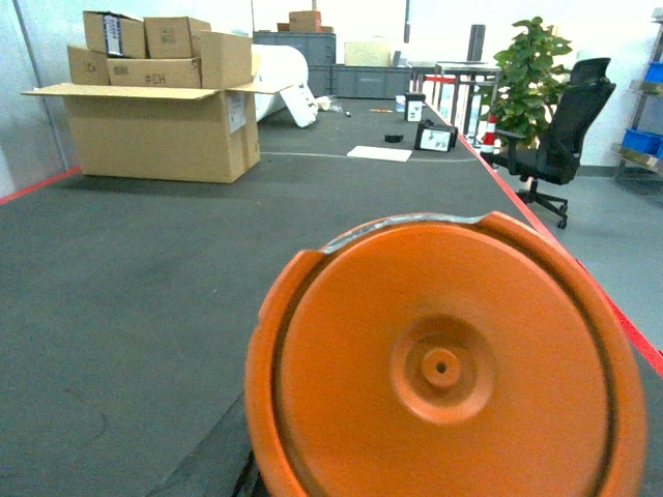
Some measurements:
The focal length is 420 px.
In terms of distance to the camera, which is greater: pixel (x=253, y=232) or the orange cap at (x=445, y=383)? Return JSON.
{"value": "pixel (x=253, y=232)"}
How far are pixel (x=79, y=225) and pixel (x=253, y=232) from each other in inches? Round it. Return JSON.
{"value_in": 15}
Which has the larger depth value, pixel (x=80, y=296) or pixel (x=54, y=175)? Return JSON.
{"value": "pixel (x=54, y=175)"}
Which is nearer to the camera, would you say: pixel (x=577, y=292) or pixel (x=64, y=185)? Return JSON.
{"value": "pixel (x=577, y=292)"}
